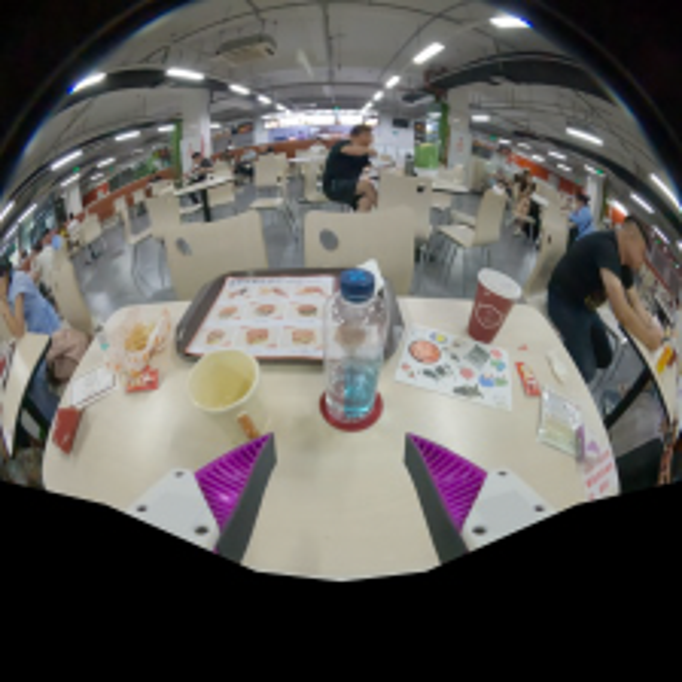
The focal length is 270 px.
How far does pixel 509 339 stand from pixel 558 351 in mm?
148

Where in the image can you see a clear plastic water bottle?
[357, 354]

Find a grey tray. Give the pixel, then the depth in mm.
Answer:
(263, 318), 502 mm

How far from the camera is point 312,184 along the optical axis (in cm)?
253.3

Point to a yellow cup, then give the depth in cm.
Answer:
[226,382], 32.9 cm

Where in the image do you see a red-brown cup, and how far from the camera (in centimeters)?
(494, 302), 40.4 centimeters

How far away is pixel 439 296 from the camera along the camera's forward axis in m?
2.000

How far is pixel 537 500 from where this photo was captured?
0.201 ft

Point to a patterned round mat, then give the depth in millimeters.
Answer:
[354,427], 349 millimeters

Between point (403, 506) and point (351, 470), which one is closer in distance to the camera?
point (403, 506)

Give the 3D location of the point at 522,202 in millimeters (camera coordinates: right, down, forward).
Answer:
(2821, -2155, 3010)

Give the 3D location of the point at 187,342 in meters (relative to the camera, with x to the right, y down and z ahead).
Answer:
(-0.297, 0.006, 0.447)

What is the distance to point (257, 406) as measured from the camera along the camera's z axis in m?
0.287

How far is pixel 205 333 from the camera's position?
0.476 m

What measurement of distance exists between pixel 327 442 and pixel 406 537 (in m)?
0.163

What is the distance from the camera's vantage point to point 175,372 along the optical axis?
405mm

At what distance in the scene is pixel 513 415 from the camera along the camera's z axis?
35.3 centimetres

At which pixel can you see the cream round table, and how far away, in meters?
(336, 503), 0.271 meters

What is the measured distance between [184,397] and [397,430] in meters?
0.335

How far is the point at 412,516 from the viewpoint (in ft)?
0.841

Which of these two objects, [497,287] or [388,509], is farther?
[497,287]

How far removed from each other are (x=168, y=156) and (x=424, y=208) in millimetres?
7121

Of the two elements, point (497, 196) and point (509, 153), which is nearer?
point (497, 196)
